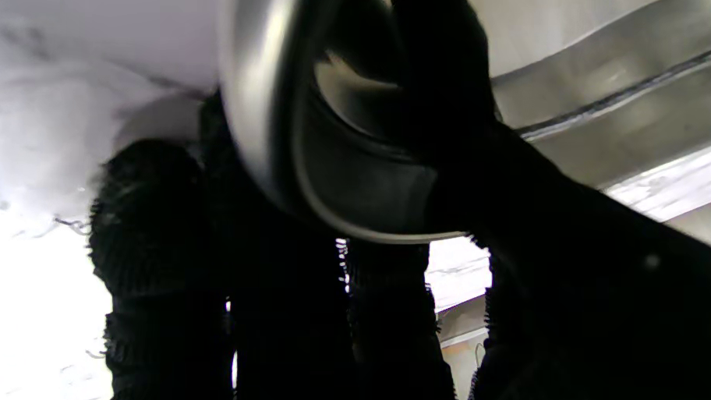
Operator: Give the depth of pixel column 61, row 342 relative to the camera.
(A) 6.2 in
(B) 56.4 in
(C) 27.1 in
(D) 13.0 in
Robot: A
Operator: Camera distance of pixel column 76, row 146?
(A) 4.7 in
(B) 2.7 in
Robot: B
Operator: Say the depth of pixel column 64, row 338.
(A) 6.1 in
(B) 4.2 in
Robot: A
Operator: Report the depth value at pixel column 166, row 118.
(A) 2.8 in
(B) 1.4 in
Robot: A
